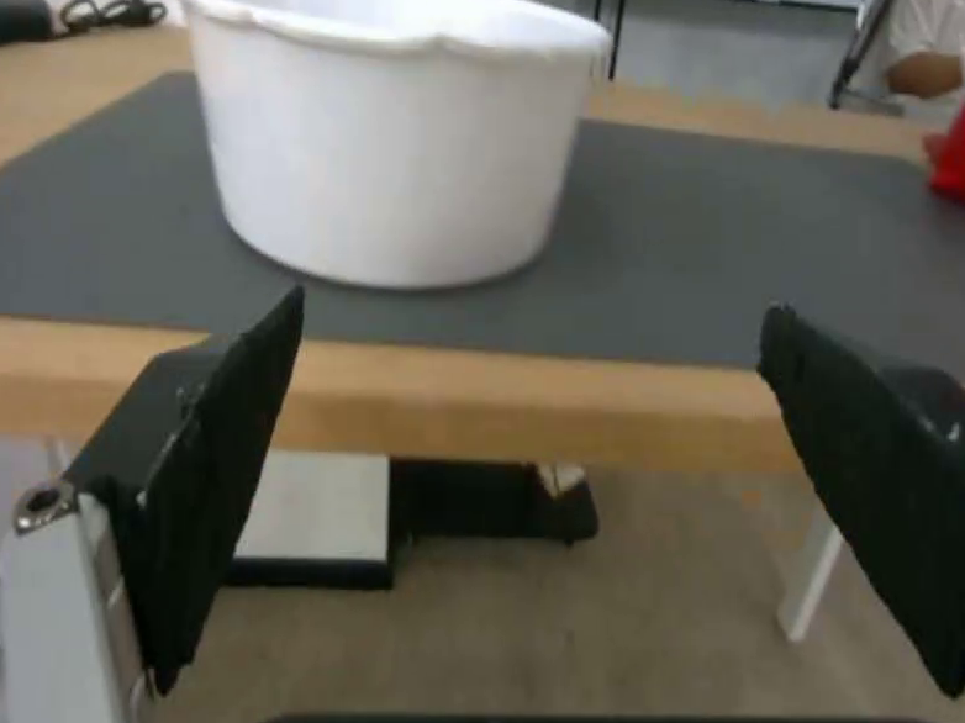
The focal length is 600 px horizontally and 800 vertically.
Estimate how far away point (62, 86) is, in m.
0.51
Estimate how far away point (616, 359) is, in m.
0.28
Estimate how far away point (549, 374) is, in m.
0.27
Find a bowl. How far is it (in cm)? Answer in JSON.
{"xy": [386, 125], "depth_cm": 25.5}
